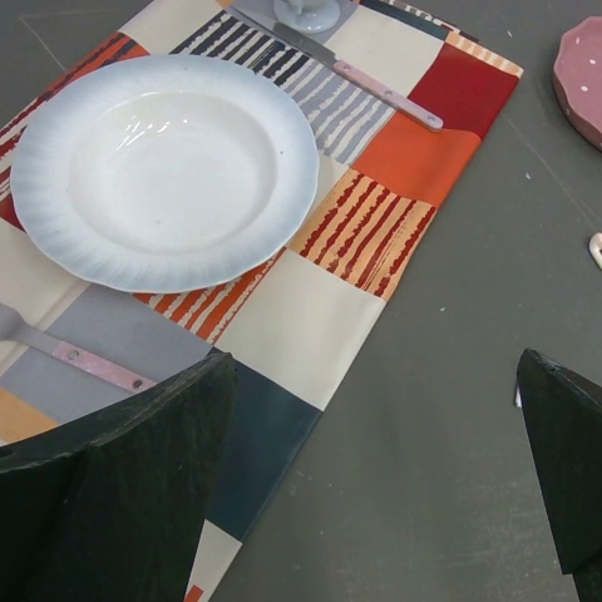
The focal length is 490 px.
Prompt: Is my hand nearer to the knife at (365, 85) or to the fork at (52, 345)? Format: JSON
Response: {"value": "fork"}

